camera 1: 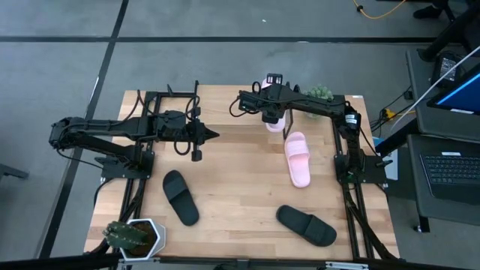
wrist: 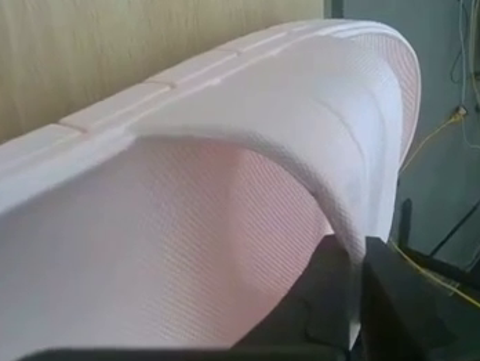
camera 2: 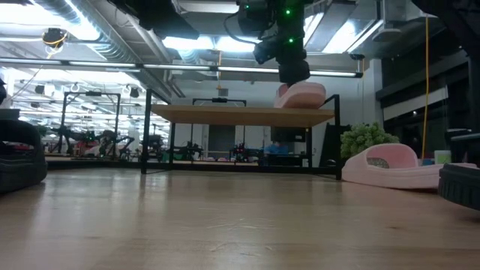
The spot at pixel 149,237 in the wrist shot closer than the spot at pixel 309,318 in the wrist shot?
no
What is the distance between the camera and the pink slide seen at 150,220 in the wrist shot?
0.126 meters
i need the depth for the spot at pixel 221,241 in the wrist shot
0.140 meters
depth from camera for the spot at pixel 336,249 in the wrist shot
0.093 meters
